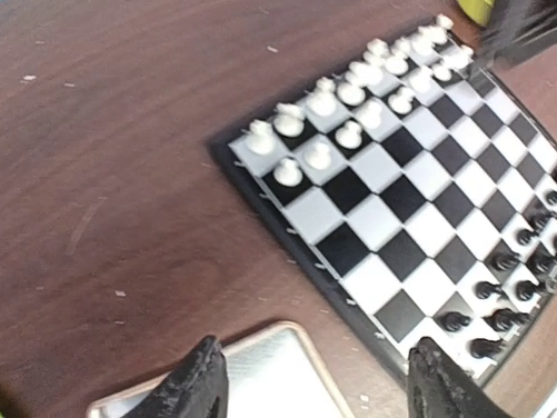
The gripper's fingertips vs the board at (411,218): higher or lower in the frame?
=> lower
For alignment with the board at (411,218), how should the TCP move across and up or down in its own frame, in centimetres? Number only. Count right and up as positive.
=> [7.2, -6.7]
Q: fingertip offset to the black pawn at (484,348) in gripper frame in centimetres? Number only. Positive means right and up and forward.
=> [12.1, -13.2, 9.2]
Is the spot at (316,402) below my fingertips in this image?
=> yes
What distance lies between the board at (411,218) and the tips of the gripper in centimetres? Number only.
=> 19.9
